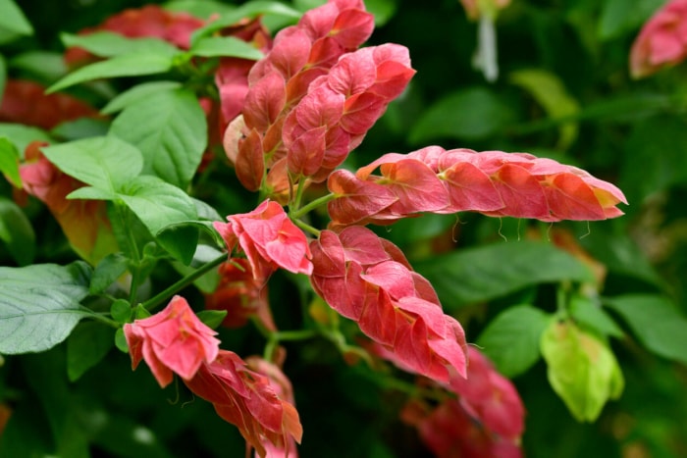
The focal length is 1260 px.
- To grasp the pink flower bract at (268, 239), what opening width is needed, in mm?
- 18mm
- Not the length, the width: how wide is the broad green leaf at (499, 270), in mm?
- 20mm
- What is the true 3D distance from the green stem at (130, 251) to the broad green leaf at (499, 270), in mm?
- 182mm
- Tell me which of the broad green leaf at (499, 270) and the pink flower bract at (268, 239) sits nearer to the lens.
- the pink flower bract
